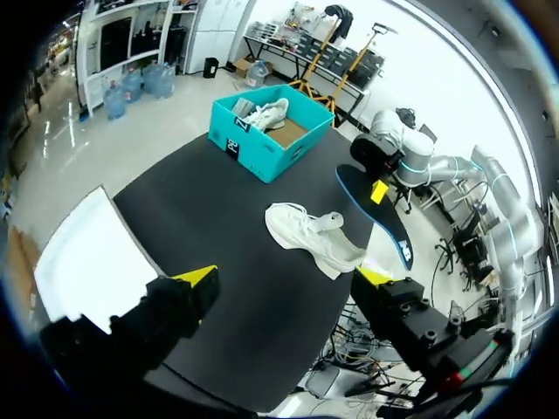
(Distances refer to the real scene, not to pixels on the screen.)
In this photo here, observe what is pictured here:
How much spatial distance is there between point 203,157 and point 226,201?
0.591 ft

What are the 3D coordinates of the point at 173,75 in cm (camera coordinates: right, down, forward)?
(-146.1, -171.8, 164.6)

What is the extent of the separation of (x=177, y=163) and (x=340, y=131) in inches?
109.38

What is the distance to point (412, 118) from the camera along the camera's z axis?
7.028ft

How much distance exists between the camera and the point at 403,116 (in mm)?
2107

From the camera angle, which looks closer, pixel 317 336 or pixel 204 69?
pixel 317 336

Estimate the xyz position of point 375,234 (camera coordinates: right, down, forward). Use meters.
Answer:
(0.966, 0.309, 1.765)

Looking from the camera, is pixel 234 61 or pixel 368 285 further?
pixel 234 61

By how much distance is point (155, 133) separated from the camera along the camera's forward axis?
1.471 metres

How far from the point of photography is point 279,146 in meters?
0.449

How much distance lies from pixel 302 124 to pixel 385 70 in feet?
8.758

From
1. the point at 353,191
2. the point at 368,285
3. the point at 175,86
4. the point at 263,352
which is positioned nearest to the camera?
the point at 368,285

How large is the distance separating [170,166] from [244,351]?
1.794 ft

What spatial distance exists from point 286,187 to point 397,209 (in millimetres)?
2209

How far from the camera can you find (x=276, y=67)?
9.510 feet

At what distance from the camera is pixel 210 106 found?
6.399 feet

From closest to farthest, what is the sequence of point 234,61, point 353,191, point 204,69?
point 353,191
point 204,69
point 234,61

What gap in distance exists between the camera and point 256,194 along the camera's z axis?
54.1 cm

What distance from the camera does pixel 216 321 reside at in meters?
0.331

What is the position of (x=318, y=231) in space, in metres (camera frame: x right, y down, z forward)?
(0.079, 0.061, 0.415)

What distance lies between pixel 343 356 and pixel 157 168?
4.609 feet

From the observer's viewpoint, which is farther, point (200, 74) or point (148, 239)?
point (200, 74)

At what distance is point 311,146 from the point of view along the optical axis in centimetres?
72.9
